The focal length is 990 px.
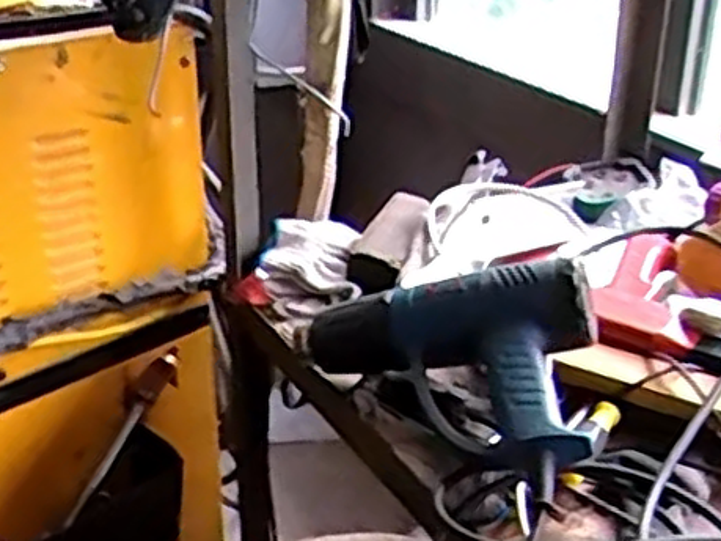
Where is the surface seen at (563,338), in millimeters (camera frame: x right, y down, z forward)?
(150, 51, 730)

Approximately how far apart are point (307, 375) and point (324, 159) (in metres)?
0.257

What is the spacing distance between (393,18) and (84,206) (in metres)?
0.980

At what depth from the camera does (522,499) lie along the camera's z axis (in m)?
0.665

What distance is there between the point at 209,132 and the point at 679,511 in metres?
0.565

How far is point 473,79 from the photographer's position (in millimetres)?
1537

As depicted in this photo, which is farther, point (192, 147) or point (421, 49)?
point (421, 49)

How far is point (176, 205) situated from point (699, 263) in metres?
0.561

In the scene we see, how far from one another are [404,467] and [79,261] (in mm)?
407

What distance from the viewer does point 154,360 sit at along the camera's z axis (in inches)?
41.09

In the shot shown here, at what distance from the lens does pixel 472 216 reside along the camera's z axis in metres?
0.977

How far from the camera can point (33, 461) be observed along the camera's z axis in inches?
38.89

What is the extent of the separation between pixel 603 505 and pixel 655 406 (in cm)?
10.6

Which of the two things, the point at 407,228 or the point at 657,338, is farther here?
the point at 407,228

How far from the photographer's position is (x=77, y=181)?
93.5 centimetres

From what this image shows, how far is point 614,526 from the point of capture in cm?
68.2

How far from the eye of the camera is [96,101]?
93.5 centimetres

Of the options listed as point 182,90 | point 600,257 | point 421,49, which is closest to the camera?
point 600,257

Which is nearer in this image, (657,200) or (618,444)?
(618,444)

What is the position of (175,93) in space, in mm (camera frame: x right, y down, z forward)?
(-192, -183, 1023)

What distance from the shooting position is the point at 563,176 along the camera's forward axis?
1.118m

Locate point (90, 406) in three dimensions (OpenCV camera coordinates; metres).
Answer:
(-0.280, 0.141, 1.025)

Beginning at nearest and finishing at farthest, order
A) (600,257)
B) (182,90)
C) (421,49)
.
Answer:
(600,257)
(182,90)
(421,49)
